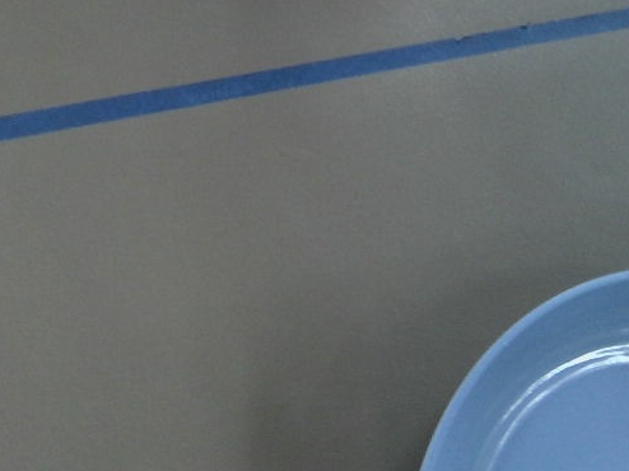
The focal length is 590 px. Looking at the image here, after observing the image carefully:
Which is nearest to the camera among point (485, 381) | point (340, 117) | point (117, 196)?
point (485, 381)

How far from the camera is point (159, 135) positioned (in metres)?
0.215

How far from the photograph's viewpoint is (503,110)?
23.7 cm

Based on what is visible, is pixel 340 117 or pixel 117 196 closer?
pixel 117 196

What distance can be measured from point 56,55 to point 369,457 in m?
0.181

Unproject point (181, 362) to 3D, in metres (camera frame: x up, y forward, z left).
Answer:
(-0.041, 0.192, 0.043)

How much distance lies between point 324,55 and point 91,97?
0.089 meters

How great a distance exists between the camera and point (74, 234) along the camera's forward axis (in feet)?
0.656

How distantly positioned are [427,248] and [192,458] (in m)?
0.107

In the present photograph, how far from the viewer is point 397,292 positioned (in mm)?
209

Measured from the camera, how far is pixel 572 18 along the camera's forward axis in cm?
25.4

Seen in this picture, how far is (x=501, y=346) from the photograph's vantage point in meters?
0.177

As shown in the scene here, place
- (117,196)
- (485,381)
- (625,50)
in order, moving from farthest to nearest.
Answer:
(625,50) > (117,196) > (485,381)

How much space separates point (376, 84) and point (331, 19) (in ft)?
0.109

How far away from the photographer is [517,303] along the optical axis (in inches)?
8.38

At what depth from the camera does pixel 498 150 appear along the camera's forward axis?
231 mm

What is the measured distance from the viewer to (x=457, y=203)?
8.73 inches

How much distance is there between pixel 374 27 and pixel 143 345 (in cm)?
15.2

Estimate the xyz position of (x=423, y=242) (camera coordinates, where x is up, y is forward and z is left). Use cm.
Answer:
(-0.3, 21.5, -4.0)

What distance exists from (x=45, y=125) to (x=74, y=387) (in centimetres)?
9.2

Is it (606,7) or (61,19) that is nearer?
(61,19)

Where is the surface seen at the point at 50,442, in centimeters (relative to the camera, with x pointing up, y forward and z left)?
(-6.3, 18.0, 8.1)
